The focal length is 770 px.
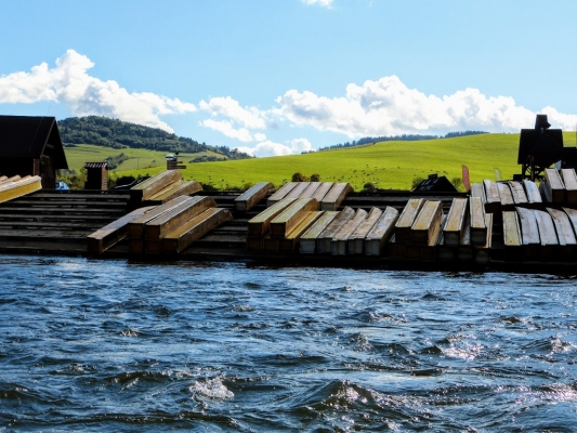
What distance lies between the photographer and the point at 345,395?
235 inches

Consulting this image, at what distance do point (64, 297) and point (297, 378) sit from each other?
5.28 meters

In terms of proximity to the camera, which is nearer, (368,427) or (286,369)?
(368,427)

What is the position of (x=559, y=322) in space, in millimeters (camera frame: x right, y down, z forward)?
(3146, 1227, 8965)

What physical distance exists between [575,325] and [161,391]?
503cm

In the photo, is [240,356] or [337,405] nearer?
[337,405]

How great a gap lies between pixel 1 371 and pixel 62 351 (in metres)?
0.79

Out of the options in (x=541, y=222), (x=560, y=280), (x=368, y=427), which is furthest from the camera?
(x=541, y=222)

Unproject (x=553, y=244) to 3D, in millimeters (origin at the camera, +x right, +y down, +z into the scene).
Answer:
(4753, 495, 13819)

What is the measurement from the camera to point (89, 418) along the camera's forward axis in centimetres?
540

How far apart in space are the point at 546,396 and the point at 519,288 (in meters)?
5.92

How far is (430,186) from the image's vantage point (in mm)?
31084

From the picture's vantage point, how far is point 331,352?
24.3ft

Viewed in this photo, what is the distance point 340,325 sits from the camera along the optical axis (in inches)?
345

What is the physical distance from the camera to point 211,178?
246 ft

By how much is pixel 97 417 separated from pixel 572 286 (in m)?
8.56

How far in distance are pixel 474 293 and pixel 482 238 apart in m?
3.16

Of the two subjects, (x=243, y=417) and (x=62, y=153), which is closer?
(x=243, y=417)

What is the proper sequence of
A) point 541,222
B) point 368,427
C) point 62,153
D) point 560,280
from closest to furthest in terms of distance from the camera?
point 368,427, point 560,280, point 541,222, point 62,153

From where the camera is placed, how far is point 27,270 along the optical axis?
1349 cm

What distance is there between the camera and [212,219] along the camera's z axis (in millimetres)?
17052

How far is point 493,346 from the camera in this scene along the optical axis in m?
7.64

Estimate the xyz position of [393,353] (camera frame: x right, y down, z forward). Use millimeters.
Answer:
(1005, 1310, 7370)
